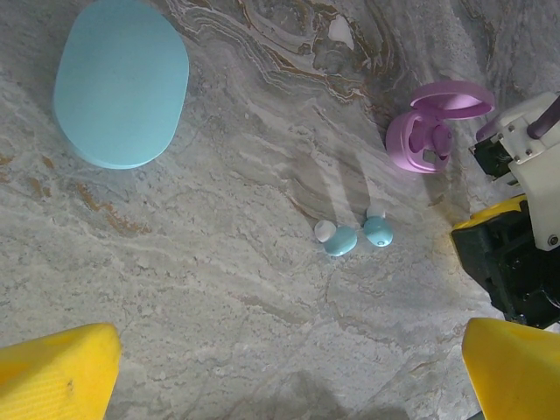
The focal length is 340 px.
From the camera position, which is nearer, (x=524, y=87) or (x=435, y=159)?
(x=435, y=159)

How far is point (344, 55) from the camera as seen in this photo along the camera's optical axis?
21.2 cm

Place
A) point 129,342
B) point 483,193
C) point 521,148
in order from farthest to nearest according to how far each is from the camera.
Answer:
1. point 483,193
2. point 521,148
3. point 129,342

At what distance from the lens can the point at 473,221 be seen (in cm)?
25.9

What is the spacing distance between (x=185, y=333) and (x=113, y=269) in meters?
0.04

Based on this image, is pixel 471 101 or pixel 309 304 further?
pixel 471 101

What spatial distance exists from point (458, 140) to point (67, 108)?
287mm

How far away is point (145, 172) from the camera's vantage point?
14.6cm

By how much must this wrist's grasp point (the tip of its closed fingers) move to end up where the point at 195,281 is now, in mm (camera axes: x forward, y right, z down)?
(68, -43, -2)

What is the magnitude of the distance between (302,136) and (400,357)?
7.03 inches

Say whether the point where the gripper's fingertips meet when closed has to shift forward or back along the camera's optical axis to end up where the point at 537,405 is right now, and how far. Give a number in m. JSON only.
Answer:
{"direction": "back", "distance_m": 0.026}

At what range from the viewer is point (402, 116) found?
0.23m

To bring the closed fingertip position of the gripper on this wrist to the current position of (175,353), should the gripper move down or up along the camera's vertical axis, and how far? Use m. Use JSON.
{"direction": "down", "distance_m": 0.030}

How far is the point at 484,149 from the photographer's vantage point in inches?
7.90

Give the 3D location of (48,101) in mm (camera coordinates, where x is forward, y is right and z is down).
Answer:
(126, -87, -41)

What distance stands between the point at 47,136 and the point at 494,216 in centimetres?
25.8

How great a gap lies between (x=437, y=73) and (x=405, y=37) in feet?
0.15

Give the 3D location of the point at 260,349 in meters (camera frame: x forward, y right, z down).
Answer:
(0.182, -0.013, 0.074)

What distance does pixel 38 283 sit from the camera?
4.94 inches

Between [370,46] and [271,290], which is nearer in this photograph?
[271,290]

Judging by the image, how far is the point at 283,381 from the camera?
0.19 metres

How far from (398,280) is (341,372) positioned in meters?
0.08

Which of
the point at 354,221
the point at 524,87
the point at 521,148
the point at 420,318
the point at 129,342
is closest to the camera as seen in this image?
the point at 129,342

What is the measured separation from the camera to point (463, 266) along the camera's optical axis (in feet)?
0.86

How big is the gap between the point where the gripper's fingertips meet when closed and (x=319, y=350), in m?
0.13

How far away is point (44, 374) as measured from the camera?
0.07 m

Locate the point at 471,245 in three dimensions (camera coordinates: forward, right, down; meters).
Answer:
(0.238, 0.130, 0.024)
